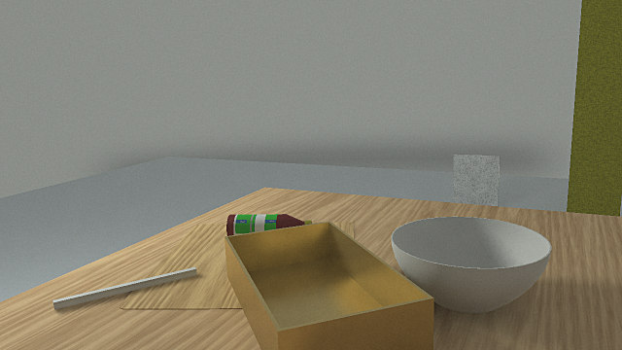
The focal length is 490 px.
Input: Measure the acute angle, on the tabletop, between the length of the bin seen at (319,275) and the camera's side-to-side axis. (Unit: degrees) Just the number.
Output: 71
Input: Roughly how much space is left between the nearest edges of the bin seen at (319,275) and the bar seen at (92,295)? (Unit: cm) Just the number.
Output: 5.8
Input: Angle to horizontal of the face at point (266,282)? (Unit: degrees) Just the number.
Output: 0
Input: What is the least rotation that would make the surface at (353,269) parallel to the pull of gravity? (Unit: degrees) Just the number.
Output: 0
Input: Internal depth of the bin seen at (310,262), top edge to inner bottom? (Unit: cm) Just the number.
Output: 7.0
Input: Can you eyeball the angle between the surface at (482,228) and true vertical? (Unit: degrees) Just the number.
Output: 14
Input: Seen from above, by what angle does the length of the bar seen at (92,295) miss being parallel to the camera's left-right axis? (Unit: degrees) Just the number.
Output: 30
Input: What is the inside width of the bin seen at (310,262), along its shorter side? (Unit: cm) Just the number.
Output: 18.9
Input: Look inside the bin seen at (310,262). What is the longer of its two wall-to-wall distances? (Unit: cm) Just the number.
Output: 33.5
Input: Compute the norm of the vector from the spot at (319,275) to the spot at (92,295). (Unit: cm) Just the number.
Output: 37.3
